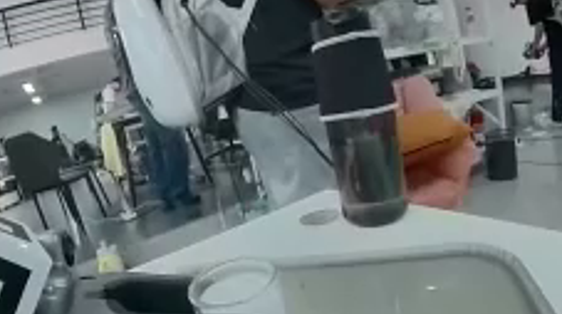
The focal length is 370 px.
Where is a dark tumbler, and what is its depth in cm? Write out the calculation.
Location: (362, 134)
Edge pixels: (323, 123), (396, 111)
Size in pixels = √((396 − 323)² + (123 − 111)²) = 74 px
Physical size ≈ 8.4 cm
Depth = focal length × physical size / size in pixels = 370 × 8.4 / 74 = 42.0 cm
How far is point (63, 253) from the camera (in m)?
0.19
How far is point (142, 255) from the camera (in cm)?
202.8
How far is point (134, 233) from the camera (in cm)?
239.7
